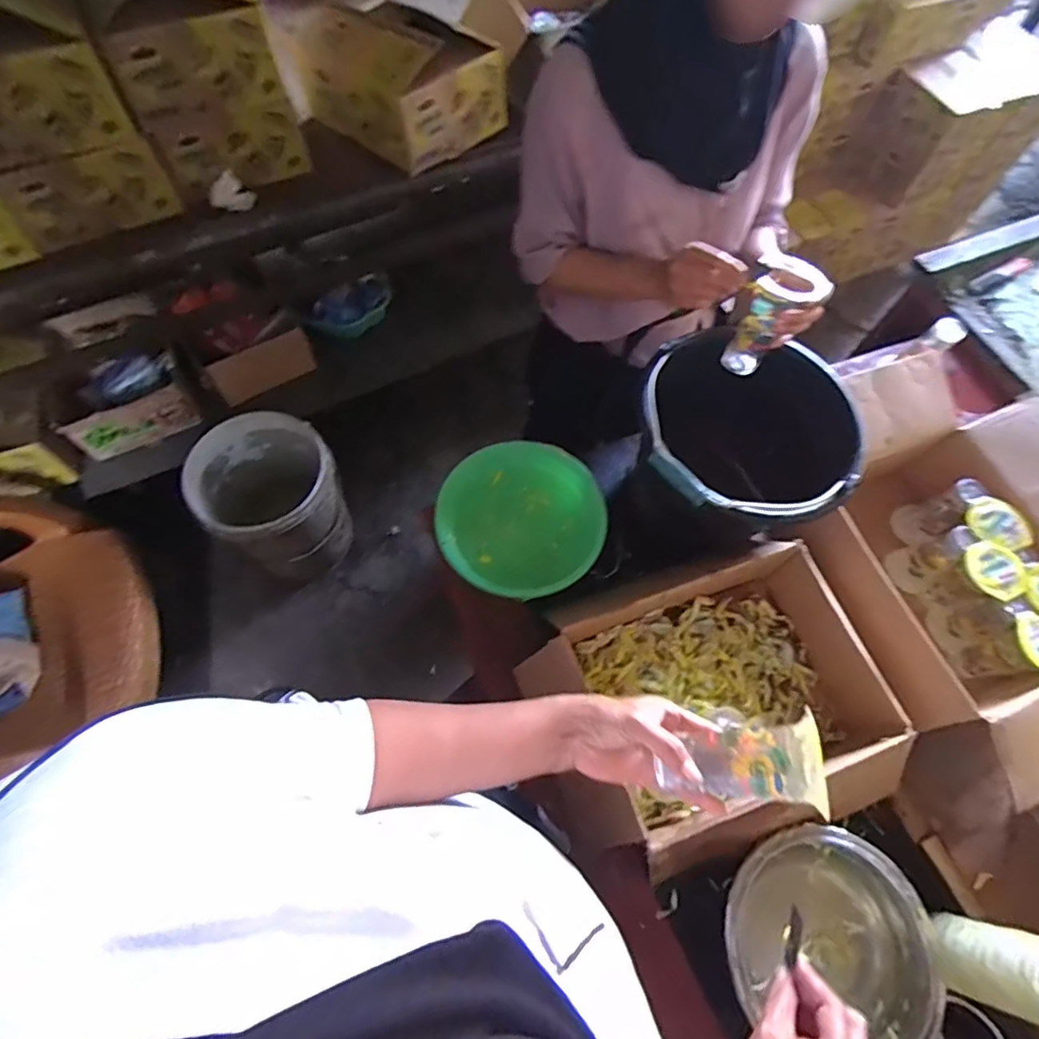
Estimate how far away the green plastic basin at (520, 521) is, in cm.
81.3
